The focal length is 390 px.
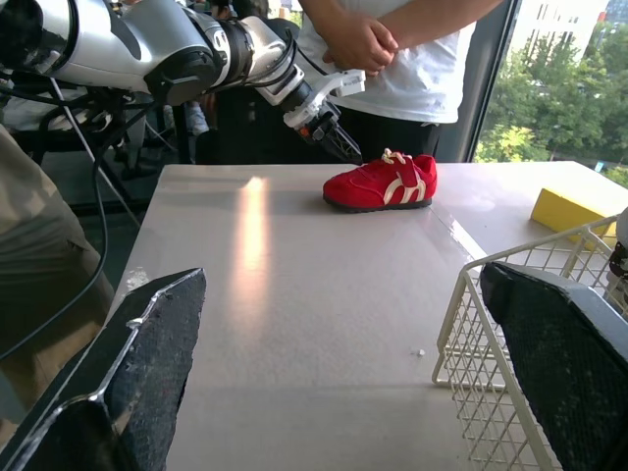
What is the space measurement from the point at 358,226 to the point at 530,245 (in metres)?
0.27

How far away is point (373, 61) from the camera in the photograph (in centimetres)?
65.1

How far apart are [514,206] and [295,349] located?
0.41 metres

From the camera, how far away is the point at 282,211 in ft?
1.67

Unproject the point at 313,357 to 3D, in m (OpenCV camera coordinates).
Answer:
(-0.002, 0.096, 0.306)

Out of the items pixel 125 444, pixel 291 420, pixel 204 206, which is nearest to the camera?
pixel 125 444

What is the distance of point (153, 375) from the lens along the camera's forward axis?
0.07m

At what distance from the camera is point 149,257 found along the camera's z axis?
1.360 ft

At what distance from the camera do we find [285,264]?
410 millimetres

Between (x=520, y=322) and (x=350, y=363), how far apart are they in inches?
9.13

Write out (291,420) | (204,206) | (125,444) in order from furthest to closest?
(204,206) → (291,420) → (125,444)

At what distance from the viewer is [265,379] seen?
0.29 m

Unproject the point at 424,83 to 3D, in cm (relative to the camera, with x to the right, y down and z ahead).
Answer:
(21.0, -29.6, 73.5)

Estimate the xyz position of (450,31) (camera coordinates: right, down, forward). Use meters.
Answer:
(0.237, -0.361, 0.665)

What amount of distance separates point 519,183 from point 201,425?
1.941 ft

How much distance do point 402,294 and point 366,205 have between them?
164 mm

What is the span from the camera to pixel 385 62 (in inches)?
25.77

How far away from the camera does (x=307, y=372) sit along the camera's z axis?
294 mm

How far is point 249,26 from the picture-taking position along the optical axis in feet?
1.32

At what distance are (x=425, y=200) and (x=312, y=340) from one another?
28.6 cm

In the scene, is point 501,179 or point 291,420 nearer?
point 291,420

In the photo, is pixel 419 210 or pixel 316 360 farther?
pixel 419 210

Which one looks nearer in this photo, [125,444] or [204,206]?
[125,444]
